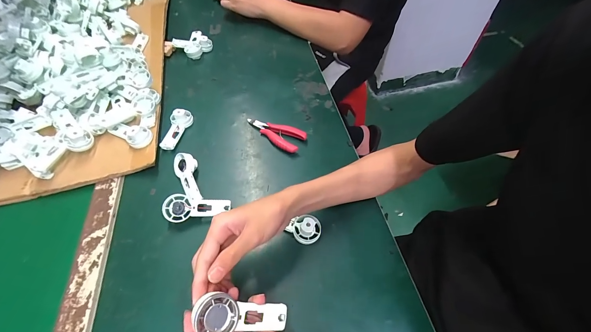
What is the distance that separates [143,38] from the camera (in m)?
0.613

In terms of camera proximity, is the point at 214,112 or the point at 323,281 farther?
the point at 214,112

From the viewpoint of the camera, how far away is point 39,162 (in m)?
0.414

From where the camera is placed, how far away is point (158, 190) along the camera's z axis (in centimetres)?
41.7

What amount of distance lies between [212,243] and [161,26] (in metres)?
0.628

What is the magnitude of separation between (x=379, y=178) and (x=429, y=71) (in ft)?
4.589

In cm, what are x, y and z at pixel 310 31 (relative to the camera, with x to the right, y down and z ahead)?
(3.6, -33.1, 63.5)

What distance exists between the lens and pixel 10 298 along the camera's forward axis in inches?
14.19

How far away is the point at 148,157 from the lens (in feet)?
1.423

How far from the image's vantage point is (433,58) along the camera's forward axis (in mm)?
1434

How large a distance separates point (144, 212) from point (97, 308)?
0.433ft

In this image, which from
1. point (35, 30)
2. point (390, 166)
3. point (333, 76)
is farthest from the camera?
point (333, 76)

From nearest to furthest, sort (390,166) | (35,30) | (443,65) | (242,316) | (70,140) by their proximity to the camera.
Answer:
(242,316) < (390,166) < (70,140) < (35,30) < (443,65)

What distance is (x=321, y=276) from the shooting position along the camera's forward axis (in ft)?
1.148

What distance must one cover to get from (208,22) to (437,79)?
1353mm

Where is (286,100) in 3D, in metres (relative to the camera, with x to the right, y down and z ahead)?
(-0.018, -0.138, 0.547)

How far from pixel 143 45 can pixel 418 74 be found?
1.393 m

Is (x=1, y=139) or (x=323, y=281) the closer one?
(x=323, y=281)

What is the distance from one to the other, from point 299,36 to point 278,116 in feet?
0.961

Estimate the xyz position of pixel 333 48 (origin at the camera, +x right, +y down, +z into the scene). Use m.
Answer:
(0.098, -0.305, 0.672)

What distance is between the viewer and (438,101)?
1.561m

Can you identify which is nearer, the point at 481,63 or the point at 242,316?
the point at 242,316

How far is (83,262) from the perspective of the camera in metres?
0.354
